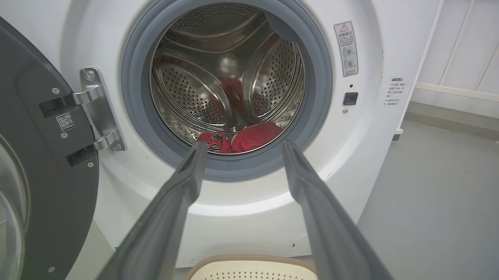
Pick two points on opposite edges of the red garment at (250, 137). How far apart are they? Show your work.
Actual size ≈ 16.2 cm
Endpoints: (231, 145), (278, 127)
Size in pixels = √((278 − 231)² + (145 − 127)²) = 50 px
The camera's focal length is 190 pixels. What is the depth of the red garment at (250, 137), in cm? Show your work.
Depth = focal length × actual size / size in pixels = 190 × 16.2 / 50 = 61.6 cm
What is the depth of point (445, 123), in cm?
120.5
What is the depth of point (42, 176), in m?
0.227
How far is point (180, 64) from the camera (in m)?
0.631
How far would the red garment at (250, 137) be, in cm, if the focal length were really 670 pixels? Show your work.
Depth = focal length × actual size / size in pixels = 670 × 16.2 / 50 = 217.1 cm
